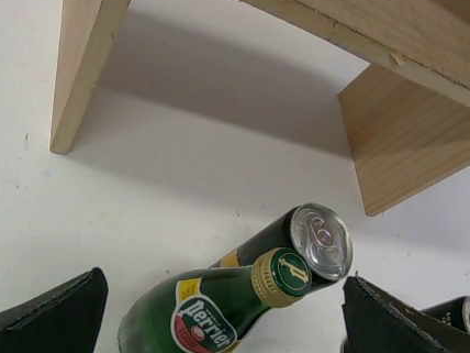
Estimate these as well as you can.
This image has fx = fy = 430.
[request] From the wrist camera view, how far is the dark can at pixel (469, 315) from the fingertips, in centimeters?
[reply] 27.6
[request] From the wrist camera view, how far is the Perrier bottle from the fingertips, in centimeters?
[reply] 10.3
